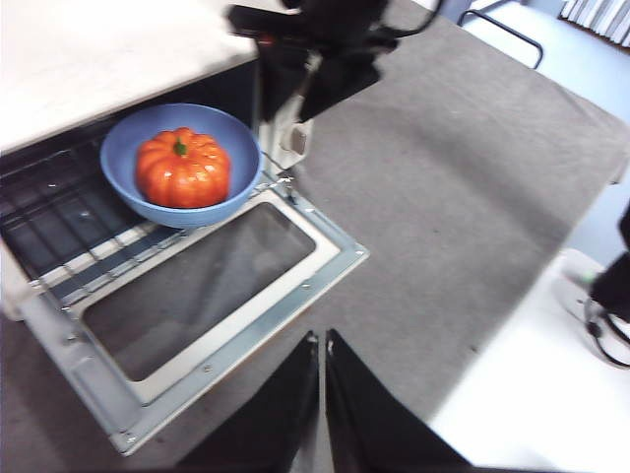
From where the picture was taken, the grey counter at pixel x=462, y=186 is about 64.4 cm away.
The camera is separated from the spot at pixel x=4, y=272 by 34.5 cm.
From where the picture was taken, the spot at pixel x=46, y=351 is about 40.8 cm away.
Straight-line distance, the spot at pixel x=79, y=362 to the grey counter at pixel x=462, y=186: 51.7 cm.
